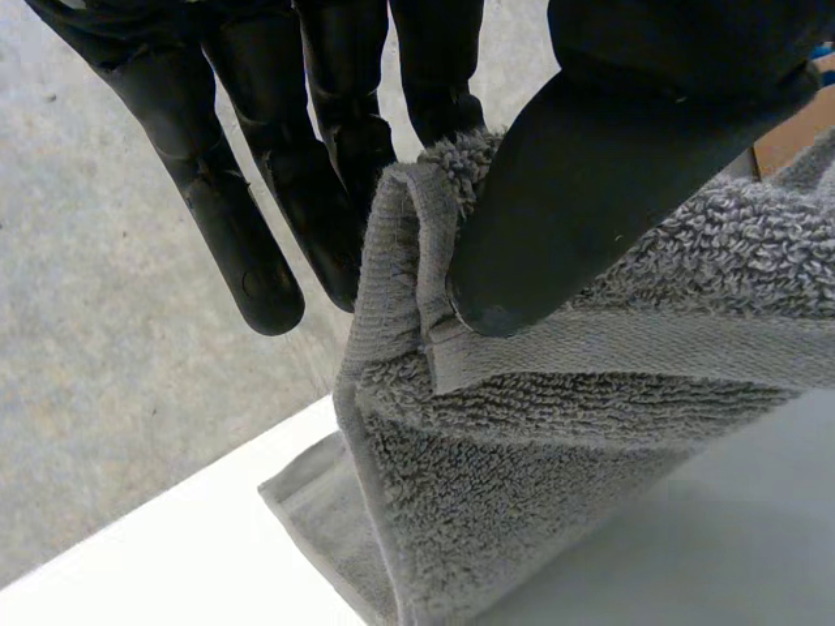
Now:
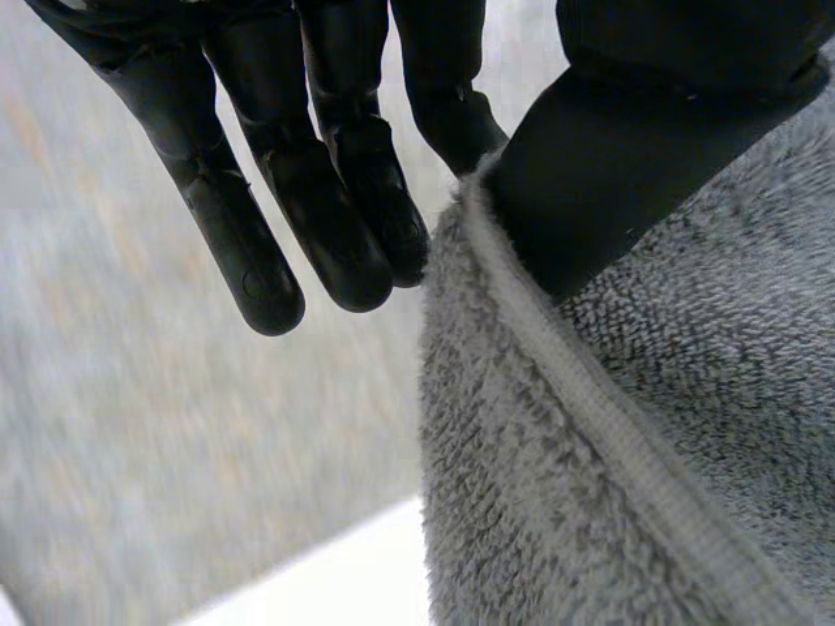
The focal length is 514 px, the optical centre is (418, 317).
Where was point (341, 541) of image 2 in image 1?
[180, 485]
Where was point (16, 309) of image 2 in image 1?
out of view
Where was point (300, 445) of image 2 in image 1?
[128, 392]
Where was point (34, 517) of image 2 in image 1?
out of view
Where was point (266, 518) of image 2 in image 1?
[96, 469]
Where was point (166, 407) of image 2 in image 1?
out of view
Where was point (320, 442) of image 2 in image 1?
[150, 388]
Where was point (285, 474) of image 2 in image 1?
[113, 422]
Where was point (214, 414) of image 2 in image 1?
[25, 365]
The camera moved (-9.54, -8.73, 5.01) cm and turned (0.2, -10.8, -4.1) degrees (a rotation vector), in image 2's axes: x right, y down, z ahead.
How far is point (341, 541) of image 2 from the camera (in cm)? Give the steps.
Match in image 1: (180, 485)
Lens distortion: small
With the camera's turn undone = (180, 485) rotated by (-0.2, 10.8, 4.1) degrees = (279, 463)
Disparity in y = 463 - 541 = -78 px
Pixels from centre = 463 - 317 = 146 px
Depth = (focal length * move down - pixels from centre * move ahead) / disparity = (514 * (-8.73) - 146 * 5.01) / (-78) = (-4487.22 - 731.46) / (-78) = -5218.68 / (-78) = 66.9 cm
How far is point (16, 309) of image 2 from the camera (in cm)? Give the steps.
Match in image 1: out of view, so can't triangulate
Depth ≈ 54.9 cm
